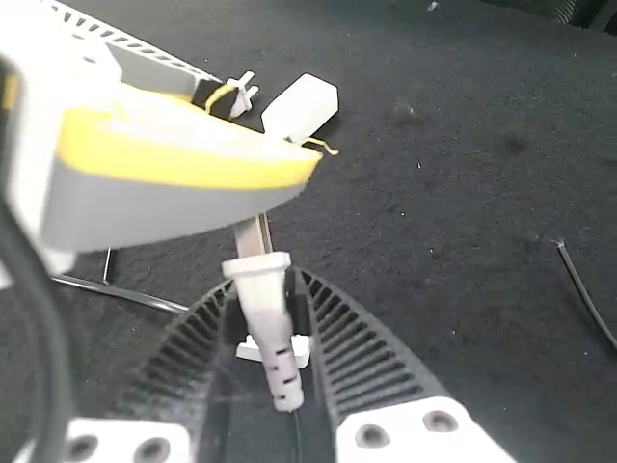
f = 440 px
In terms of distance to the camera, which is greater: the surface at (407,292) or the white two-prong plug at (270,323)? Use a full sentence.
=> Seen from the camera, of the surface at (407,292) and the white two-prong plug at (270,323) the further one is the surface at (407,292).
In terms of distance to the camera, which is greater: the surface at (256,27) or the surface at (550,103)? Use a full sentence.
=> Seen from the camera, of the surface at (256,27) and the surface at (550,103) the further one is the surface at (256,27).
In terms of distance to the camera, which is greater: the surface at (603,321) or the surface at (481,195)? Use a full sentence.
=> Seen from the camera, of the surface at (603,321) and the surface at (481,195) the further one is the surface at (481,195).
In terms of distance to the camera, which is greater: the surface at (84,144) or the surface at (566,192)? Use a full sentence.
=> Seen from the camera, of the surface at (84,144) and the surface at (566,192) the further one is the surface at (566,192).
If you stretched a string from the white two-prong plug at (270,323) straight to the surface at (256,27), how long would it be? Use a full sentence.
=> Measured in 3D, the distance from the white two-prong plug at (270,323) to the surface at (256,27) is 33.8 centimetres.
